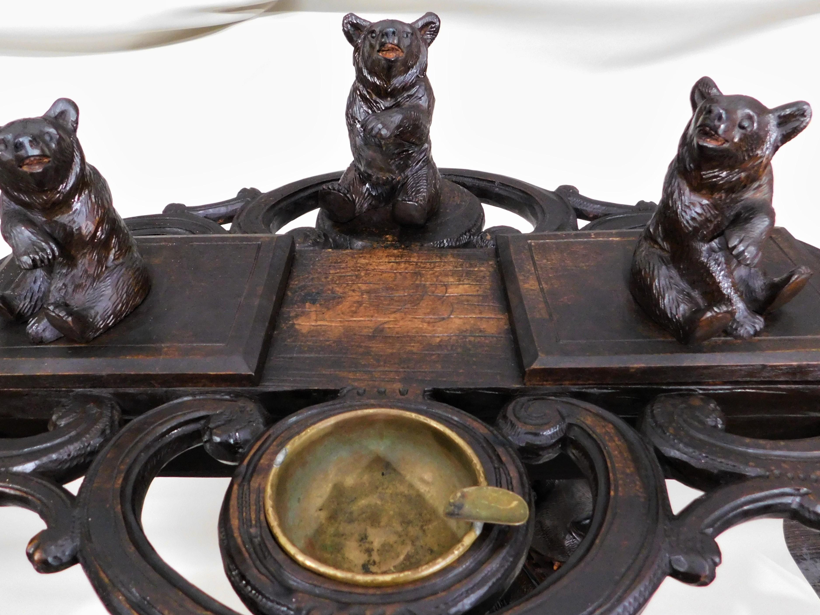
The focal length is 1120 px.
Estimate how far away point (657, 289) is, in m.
0.64
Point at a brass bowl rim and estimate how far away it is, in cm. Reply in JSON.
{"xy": [341, 573], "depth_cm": 53.3}
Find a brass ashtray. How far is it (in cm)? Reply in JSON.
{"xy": [381, 498], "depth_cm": 60.1}
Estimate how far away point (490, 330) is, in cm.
66.8
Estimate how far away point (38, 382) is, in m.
0.64
